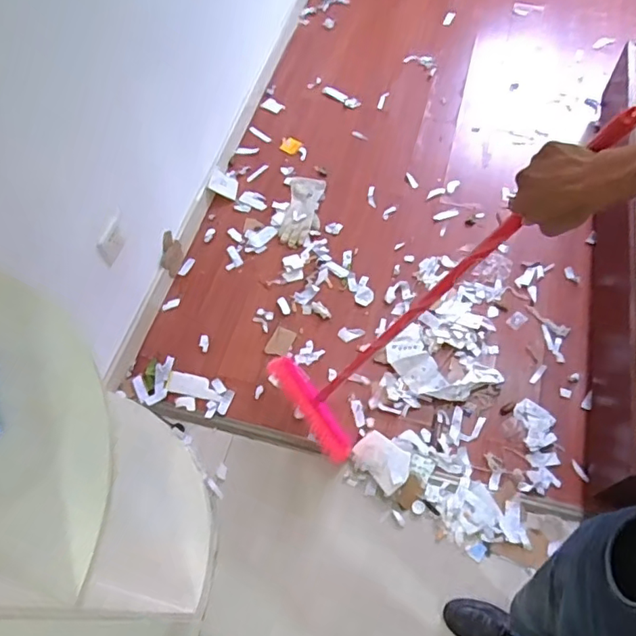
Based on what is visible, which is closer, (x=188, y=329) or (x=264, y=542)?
(x=264, y=542)

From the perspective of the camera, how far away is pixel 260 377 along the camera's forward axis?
156.3 cm

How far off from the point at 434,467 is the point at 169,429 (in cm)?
71.7

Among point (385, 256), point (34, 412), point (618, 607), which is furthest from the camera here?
point (385, 256)

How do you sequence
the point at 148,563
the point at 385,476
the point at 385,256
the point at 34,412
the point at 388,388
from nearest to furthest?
the point at 34,412, the point at 148,563, the point at 385,476, the point at 388,388, the point at 385,256

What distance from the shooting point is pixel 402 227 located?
1808 mm

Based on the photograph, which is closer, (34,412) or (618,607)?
(618,607)

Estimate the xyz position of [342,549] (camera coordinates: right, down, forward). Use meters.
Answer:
(0.060, 0.578, 1.329)

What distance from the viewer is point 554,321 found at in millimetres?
1614

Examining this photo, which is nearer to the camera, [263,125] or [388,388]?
[388,388]

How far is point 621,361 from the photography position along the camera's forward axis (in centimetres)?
153.5

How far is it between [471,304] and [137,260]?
1.206m

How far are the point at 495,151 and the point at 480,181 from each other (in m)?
0.176

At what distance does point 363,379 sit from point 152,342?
2.127 feet

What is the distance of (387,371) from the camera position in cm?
154.5

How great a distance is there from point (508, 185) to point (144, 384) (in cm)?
138.6

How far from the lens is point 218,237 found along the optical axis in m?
1.822

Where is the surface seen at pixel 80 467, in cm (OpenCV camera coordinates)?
(-34.3, 21.6, 77.3)

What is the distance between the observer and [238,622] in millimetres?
1261

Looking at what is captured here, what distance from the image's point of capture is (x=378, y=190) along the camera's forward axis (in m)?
1.888

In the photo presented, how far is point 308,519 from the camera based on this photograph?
4.502ft

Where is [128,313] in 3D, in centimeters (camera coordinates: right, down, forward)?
(-71.3, -1.6, 203.5)

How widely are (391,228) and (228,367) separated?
0.713m
